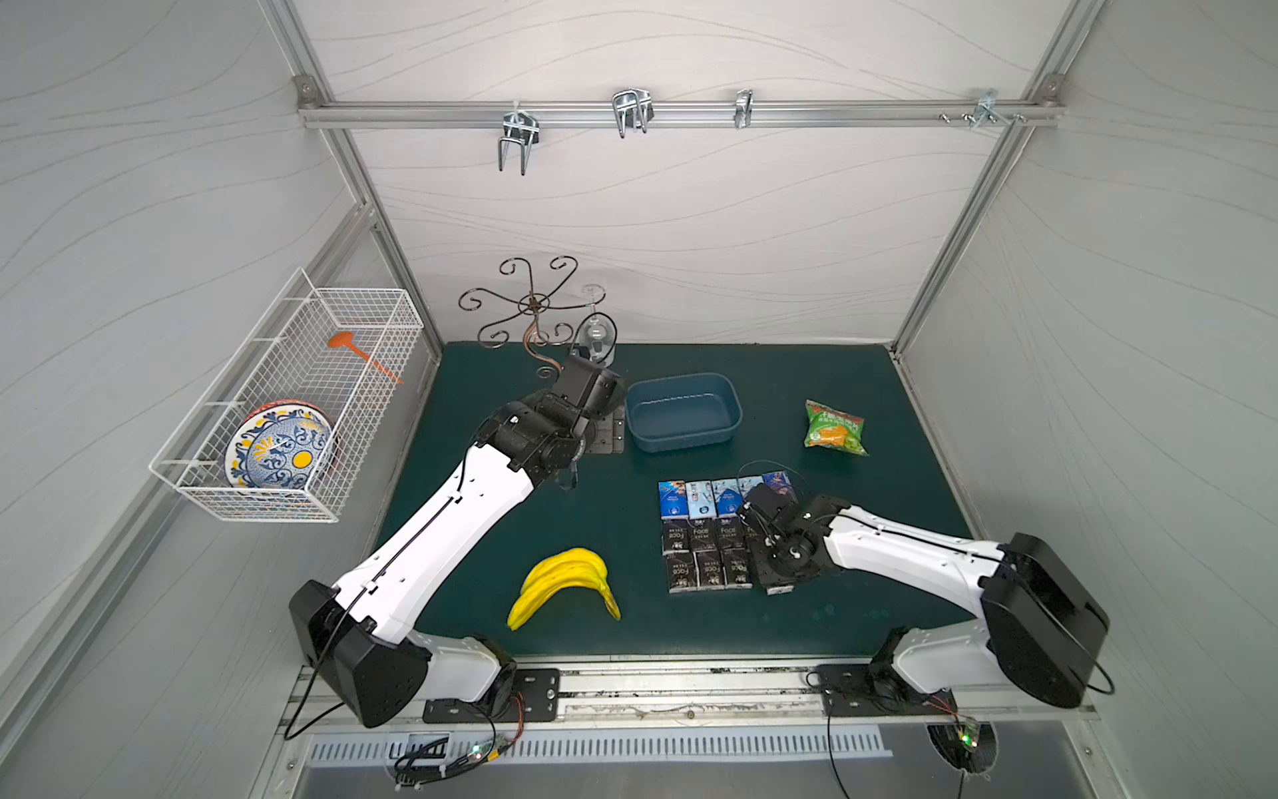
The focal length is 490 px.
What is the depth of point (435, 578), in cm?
43.3
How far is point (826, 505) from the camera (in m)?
0.64
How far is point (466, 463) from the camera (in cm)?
47.3
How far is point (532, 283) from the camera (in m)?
0.90
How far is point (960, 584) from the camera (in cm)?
46.8
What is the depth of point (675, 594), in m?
0.85
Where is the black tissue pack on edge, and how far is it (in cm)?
(681, 568), 85.6 cm
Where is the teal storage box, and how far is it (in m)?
(673, 413), 1.105 m
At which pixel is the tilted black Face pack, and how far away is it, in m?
(710, 564), 0.863 m
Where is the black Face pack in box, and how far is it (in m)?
(735, 562), 0.865 m
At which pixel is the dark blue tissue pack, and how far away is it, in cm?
(672, 494), 94.4 cm
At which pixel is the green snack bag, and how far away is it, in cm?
(833, 429), 101.3 cm
